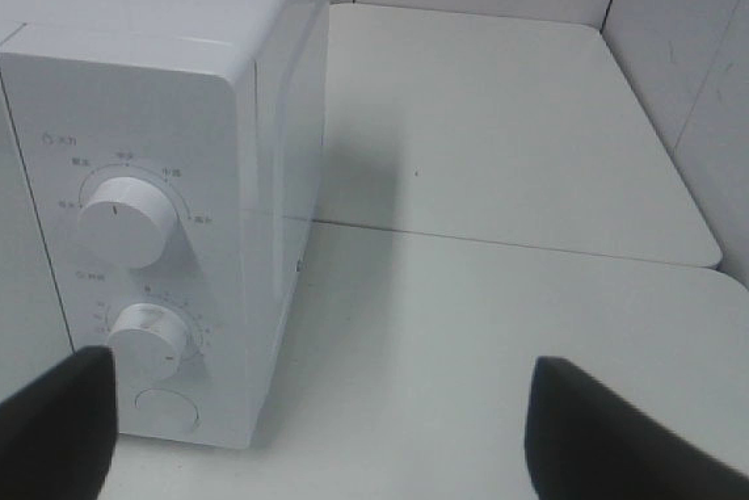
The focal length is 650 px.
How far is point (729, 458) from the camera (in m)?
0.079
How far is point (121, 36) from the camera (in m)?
0.261
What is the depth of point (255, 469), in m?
0.383
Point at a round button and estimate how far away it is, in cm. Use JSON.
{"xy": [129, 218], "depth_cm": 26.4}
